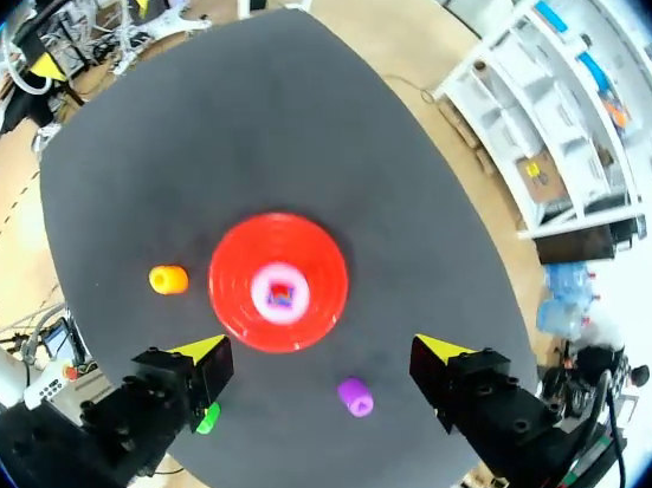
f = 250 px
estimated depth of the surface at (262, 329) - 274 millimeters
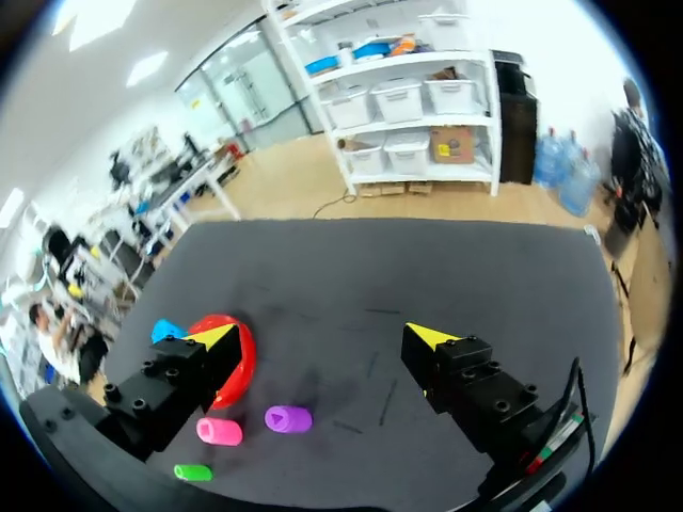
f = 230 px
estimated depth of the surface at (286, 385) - 259 millimeters
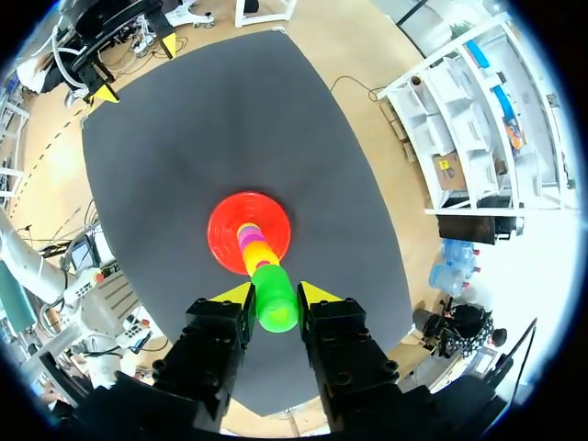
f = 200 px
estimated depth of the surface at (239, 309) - 80 millimeters
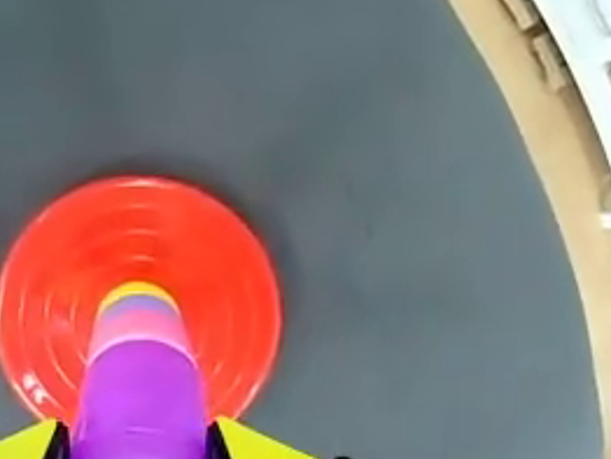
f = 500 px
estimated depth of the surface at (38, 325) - 238 millimeters
